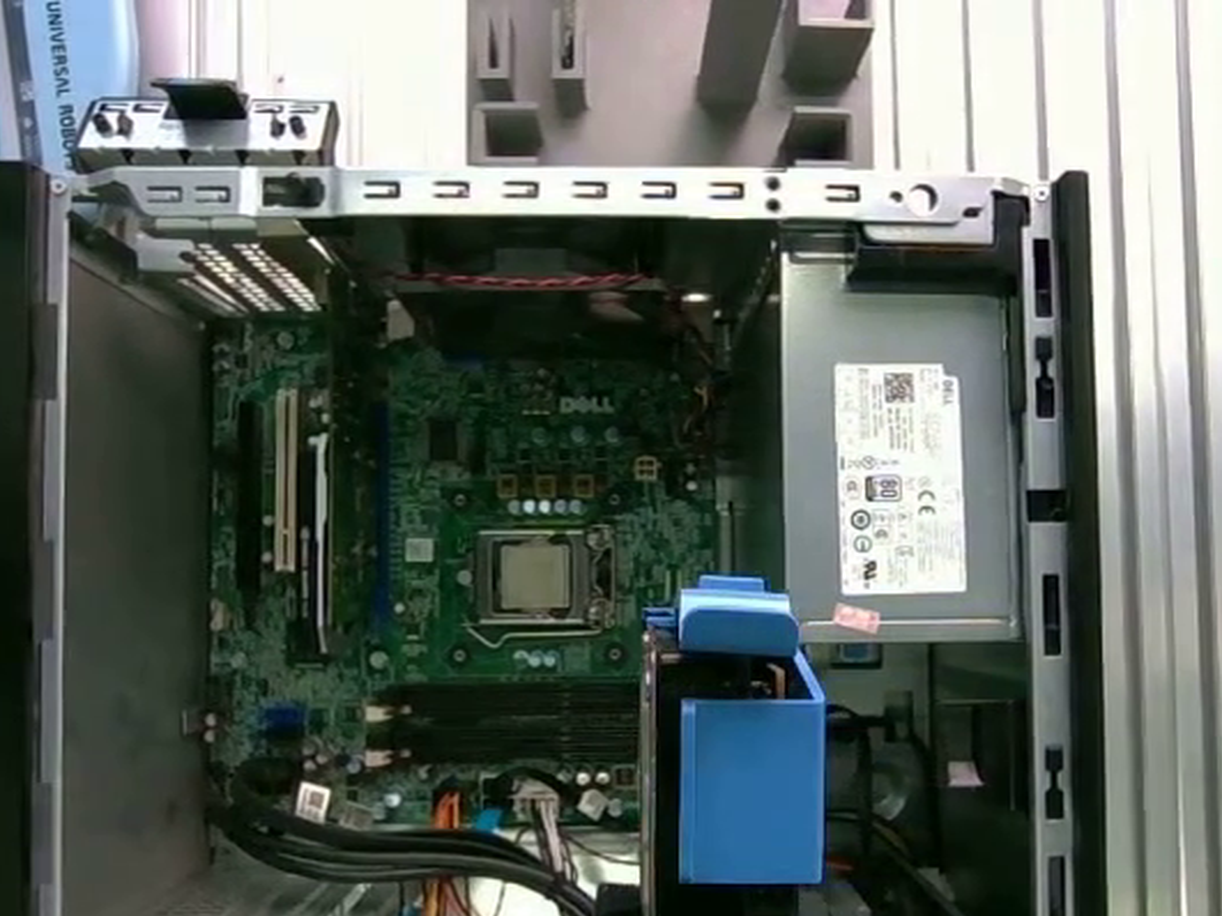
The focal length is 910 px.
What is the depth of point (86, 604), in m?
0.335
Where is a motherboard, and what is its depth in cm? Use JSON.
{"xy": [447, 535], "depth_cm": 43.9}
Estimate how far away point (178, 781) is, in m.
0.406
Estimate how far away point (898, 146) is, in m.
0.476
